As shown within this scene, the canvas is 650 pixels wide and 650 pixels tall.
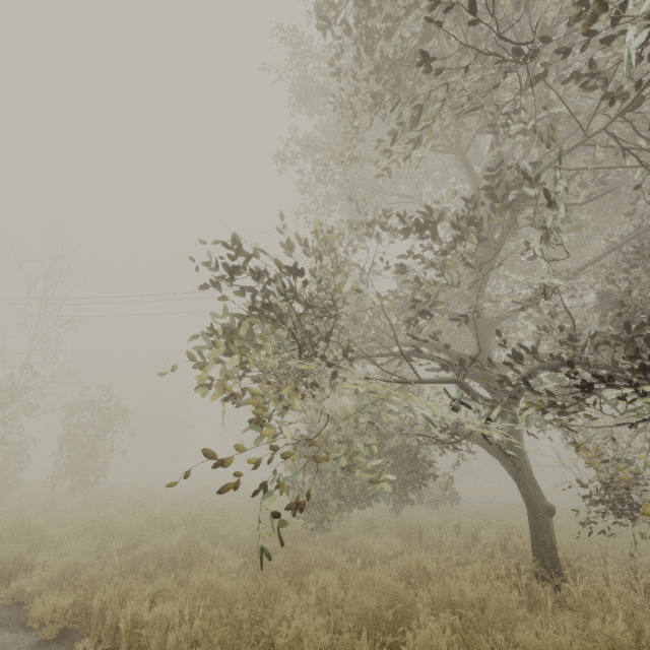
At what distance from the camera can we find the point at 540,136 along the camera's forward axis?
9.78ft

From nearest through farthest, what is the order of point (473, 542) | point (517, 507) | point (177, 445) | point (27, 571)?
point (27, 571) → point (473, 542) → point (517, 507) → point (177, 445)

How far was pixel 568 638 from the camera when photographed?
126 inches

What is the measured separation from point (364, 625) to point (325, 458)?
1997 mm

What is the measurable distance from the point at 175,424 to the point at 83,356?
17793mm

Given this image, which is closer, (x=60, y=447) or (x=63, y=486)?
(x=60, y=447)

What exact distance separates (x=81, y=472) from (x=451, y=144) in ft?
65.8

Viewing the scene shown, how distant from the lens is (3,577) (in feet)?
18.3

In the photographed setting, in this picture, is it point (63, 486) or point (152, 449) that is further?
point (152, 449)

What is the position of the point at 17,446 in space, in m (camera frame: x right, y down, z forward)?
(-15.15, 5.99, 16.03)

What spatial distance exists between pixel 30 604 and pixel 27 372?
14.5 meters

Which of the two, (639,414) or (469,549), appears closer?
(639,414)

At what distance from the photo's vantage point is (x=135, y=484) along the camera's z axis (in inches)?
737

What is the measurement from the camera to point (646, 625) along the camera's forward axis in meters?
4.24

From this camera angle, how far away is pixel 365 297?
9.91 metres

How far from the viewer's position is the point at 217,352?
346cm

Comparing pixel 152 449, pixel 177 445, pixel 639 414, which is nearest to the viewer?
pixel 639 414

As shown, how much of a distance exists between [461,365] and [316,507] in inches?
246

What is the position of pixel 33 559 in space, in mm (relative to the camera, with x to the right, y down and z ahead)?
(-5310, 4257, 5910)

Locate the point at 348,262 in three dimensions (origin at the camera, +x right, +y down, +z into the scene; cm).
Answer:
(34, -90, 468)

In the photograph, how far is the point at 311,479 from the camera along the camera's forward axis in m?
9.62

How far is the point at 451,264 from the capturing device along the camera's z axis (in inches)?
196

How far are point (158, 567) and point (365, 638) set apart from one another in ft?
15.1
